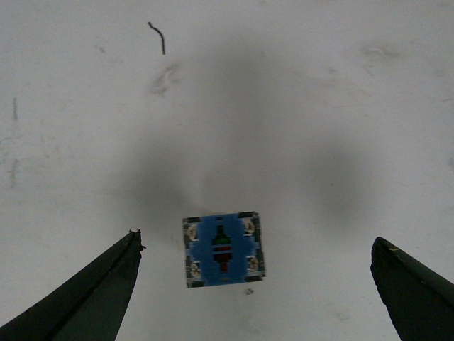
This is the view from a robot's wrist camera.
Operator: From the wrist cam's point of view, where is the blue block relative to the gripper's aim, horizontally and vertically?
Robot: 11 millimetres to the left and 19 millimetres down.
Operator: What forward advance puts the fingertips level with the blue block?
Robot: 16 millimetres.
